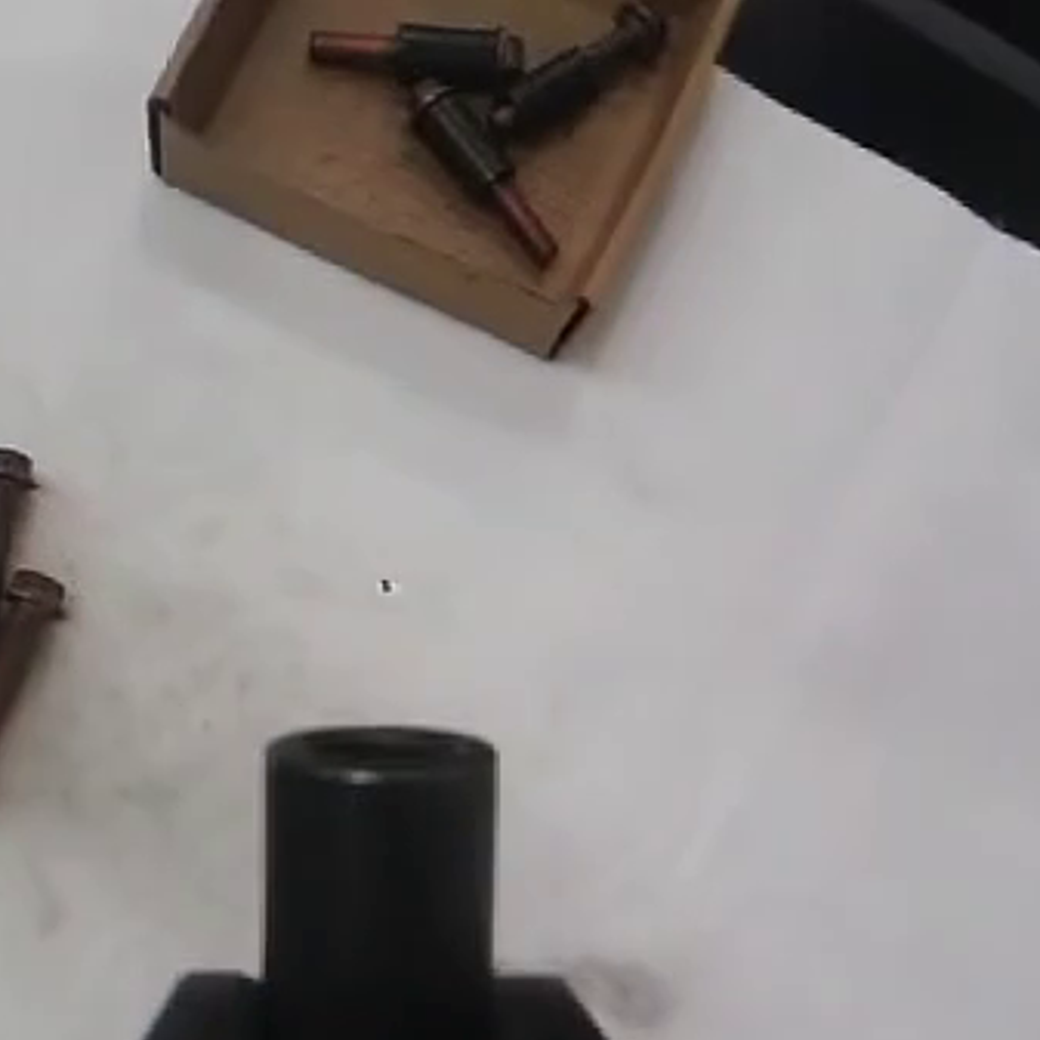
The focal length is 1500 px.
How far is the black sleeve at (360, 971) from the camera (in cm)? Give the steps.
Actual size ≈ 1.7 cm
Edge pixels: (264, 969), (492, 975)
Apparent size = √((492 − 264)² + (975 − 969)²) = 228 px
Depth = focal length × actual size ÷ apparent size = 1500 × 1.7 ÷ 228 = 11.2 cm
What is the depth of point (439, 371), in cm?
50.5
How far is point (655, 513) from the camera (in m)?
0.501
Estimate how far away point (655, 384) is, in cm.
51.4
